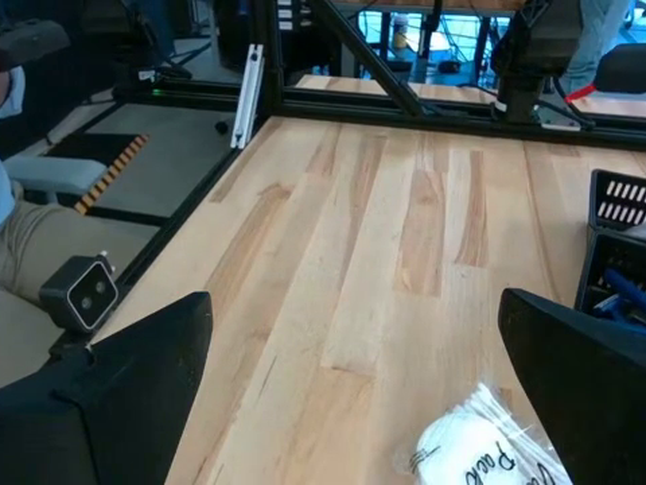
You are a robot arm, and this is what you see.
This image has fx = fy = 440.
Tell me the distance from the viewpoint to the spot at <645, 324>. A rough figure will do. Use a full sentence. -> The estimated depth of the spot at <645, 324> from the camera is 34 cm.
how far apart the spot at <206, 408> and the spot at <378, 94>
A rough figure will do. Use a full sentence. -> A straight line from the spot at <206, 408> to the spot at <378, 94> would be 55 cm long.
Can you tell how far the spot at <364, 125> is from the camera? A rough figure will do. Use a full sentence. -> The z-distance from the camera to the spot at <364, 125> is 66 cm.
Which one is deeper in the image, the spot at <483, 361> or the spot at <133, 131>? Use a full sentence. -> Between the spot at <133, 131> and the spot at <483, 361>, the one lying at greater depth is the spot at <133, 131>.
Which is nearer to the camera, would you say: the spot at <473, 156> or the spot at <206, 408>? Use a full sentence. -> Weighing the spot at <473, 156> against the spot at <206, 408> for camera distance, the nearer is the spot at <206, 408>.
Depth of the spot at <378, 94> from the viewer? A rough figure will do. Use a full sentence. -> Looking through the camera, the spot at <378, 94> is about 69 cm away.
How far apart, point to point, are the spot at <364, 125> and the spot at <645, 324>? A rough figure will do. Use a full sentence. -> Between the spot at <364, 125> and the spot at <645, 324>, the distance is 44 cm.
